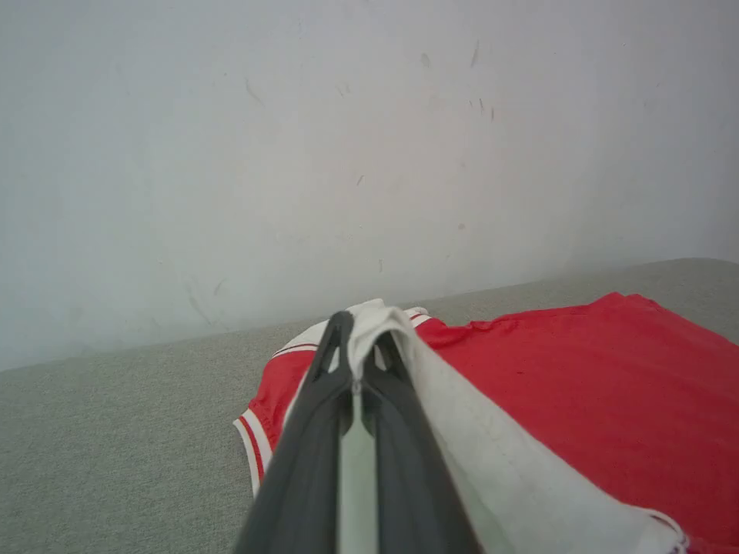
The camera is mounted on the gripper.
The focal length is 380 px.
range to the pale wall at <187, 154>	418 mm
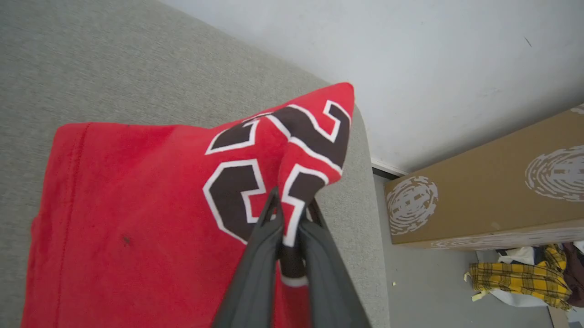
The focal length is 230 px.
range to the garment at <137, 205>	170 mm
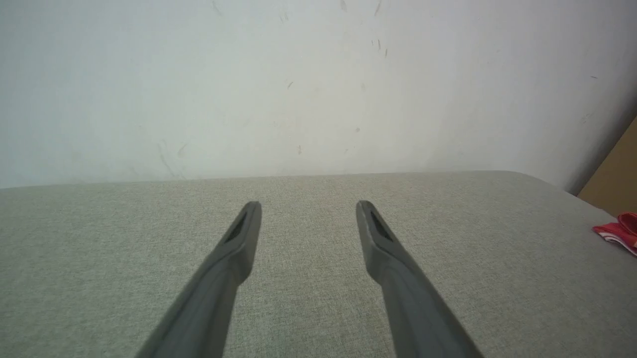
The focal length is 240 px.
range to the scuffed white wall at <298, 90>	459 mm
